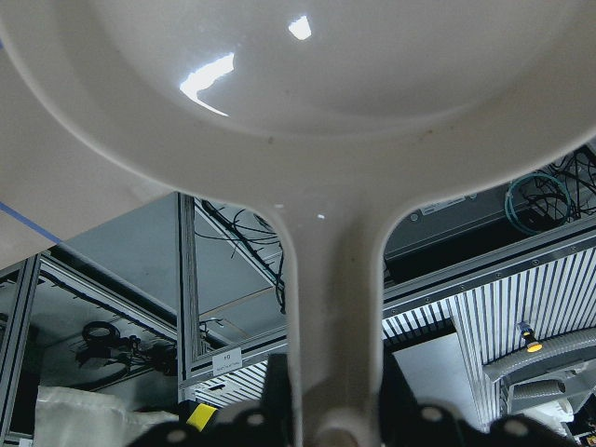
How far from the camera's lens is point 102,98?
161 millimetres

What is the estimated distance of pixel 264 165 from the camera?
0.18m

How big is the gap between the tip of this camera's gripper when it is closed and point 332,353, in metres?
0.03

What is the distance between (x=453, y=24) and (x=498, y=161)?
69 millimetres

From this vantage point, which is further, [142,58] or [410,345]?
[410,345]

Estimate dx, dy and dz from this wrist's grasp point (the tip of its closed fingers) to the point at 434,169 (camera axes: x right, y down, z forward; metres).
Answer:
(0.039, -0.079, 0.005)

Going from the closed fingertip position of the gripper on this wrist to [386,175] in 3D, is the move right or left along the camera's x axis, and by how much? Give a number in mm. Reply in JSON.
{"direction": "right", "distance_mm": 22}

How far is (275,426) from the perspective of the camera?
11.0 centimetres

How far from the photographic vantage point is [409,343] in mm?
1095

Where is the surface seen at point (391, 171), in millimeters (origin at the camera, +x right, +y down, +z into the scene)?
(37, -21, 171)

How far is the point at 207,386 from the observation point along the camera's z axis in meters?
1.07

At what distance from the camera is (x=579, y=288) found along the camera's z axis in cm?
105.9

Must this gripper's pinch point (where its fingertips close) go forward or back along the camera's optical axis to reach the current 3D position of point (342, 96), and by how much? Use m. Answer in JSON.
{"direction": "forward", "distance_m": 0.034}

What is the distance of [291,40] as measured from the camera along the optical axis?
187 millimetres

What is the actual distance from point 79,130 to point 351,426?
128mm

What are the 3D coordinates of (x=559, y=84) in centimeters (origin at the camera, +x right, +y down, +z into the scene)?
(10.1, -5.4, 16.6)

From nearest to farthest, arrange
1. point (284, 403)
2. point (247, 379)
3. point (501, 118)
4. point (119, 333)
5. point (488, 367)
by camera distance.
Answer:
point (284, 403), point (501, 118), point (247, 379), point (488, 367), point (119, 333)

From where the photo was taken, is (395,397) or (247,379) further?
(247,379)

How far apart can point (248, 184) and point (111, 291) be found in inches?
79.59

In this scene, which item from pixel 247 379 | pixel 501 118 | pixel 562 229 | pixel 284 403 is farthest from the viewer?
pixel 247 379

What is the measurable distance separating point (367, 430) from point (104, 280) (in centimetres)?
204.1

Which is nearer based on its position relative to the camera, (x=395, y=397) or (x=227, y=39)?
(x=395, y=397)

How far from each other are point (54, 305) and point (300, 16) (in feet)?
6.77

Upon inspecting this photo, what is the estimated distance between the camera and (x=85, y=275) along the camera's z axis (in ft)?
6.16

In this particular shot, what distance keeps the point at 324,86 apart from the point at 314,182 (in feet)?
0.17

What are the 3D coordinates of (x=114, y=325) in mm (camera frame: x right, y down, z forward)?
(-900, 490, 2101)

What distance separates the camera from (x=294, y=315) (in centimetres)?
14.1
